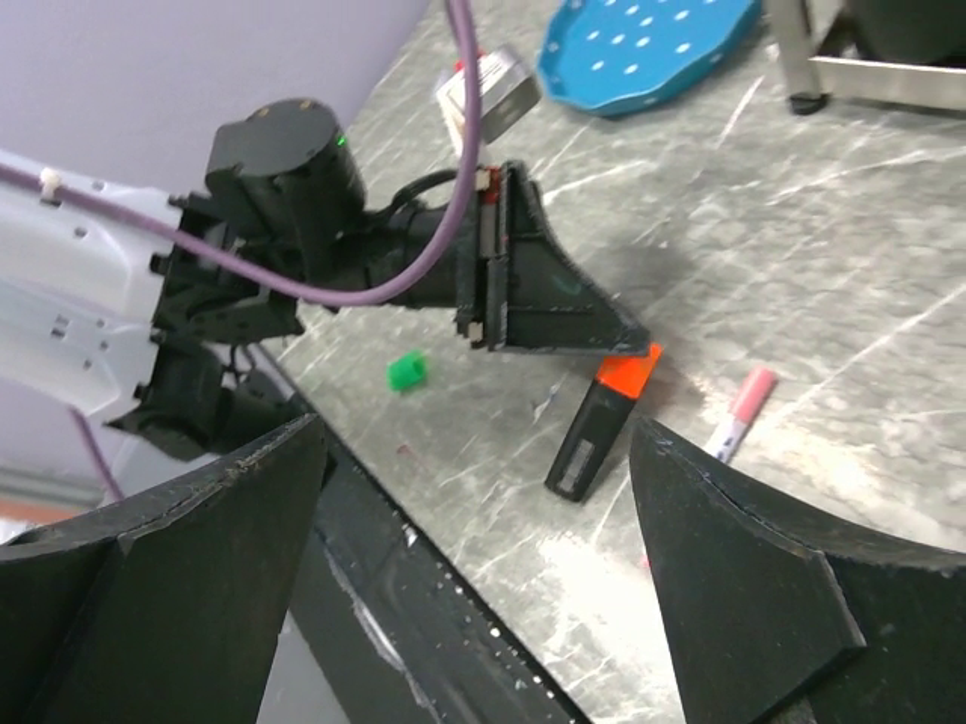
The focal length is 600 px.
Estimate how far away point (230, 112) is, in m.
0.691
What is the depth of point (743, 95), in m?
0.403
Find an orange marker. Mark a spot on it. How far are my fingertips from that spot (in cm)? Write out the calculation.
Where the fingertips would meet: pixel (473, 432), depth ≈ 14.9 cm
Orange marker: pixel (615, 391), depth ≈ 34.0 cm
Forward = object depth - fingertip depth = 34.0 - 14.9 = 19.1 cm
Right of the fingertips ≈ 7.4 cm
Down from the fingertips ≈ 0.0 cm
Distance = sqrt(forward^2 + right^2 + down^2) = sqrt(19.1^2 + 7.4^2 + 0.0^2) = 20.5 cm
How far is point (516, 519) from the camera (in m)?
0.379
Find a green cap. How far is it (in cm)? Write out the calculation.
Position in the image: (408, 373)
Opposite edges: (388, 381), (424, 363)
Size in the image = sqrt((424 - 388)^2 + (381 - 363)^2) = 40 px
True size ≈ 3.3 cm
Depth = focal length * true size / size in the image = 600 * 3.3 / 40 = 49.5 cm
